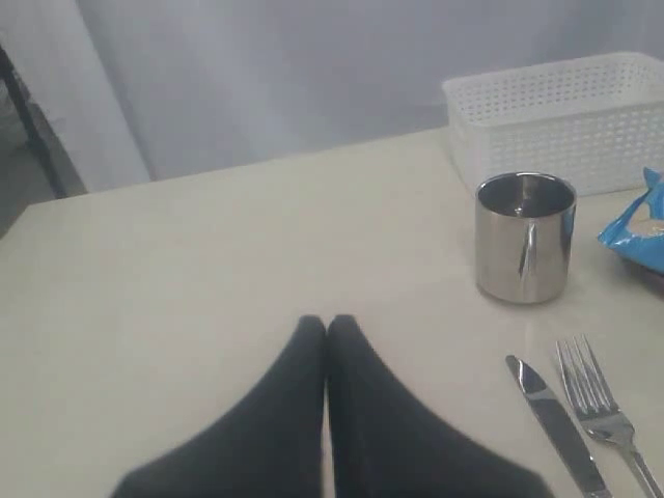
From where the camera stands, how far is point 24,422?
0.356 m

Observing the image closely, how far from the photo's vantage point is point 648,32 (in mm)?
870

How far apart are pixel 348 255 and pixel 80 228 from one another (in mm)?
327

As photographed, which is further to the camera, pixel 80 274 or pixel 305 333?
pixel 80 274

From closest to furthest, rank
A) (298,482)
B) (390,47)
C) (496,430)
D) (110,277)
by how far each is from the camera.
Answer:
(298,482), (496,430), (110,277), (390,47)

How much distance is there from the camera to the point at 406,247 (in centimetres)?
46.9

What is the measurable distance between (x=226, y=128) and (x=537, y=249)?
70.7 cm

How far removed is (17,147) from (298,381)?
3.670 ft

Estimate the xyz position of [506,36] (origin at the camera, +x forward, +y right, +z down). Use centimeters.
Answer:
(88.1, 30.2, -32.4)

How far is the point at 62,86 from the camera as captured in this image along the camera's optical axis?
2.957 ft

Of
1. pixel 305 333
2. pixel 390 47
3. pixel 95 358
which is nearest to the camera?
pixel 305 333

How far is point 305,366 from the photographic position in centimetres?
9.0

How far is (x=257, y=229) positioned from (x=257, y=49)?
1.492ft

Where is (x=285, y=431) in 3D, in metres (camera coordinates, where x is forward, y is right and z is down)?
(0.069, -0.006, 0.028)

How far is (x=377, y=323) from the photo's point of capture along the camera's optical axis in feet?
1.274

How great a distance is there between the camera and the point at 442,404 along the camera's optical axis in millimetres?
318

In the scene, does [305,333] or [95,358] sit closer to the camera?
[305,333]

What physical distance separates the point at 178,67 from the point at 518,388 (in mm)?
771

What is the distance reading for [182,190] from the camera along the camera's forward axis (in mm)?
643

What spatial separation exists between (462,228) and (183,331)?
10.42 inches

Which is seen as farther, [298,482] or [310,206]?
[310,206]

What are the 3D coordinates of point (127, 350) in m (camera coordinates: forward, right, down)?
(0.405, -0.160, 0.098)

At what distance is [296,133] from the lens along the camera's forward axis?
0.952 m
